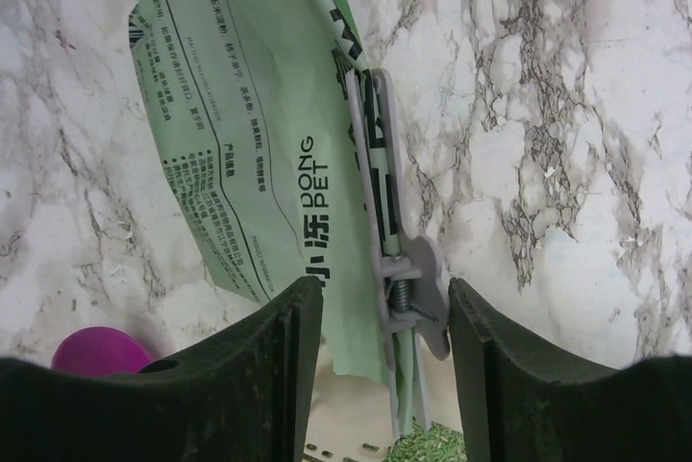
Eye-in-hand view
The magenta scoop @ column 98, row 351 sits 8.7in from the gripper's fingertips.
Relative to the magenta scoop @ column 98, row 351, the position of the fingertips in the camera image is higher.
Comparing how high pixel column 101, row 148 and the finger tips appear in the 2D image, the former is higher.
